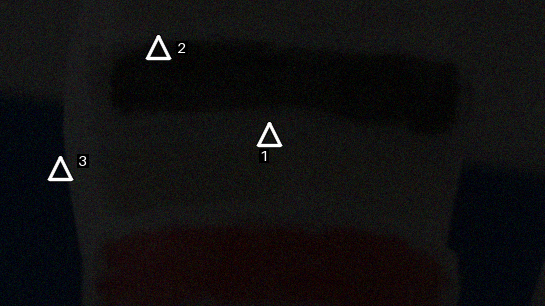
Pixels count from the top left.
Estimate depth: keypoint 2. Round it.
about 9 cm

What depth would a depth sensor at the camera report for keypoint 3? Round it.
about 16 cm

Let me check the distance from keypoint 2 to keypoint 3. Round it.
about 8 cm

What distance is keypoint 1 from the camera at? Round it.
about 9 cm

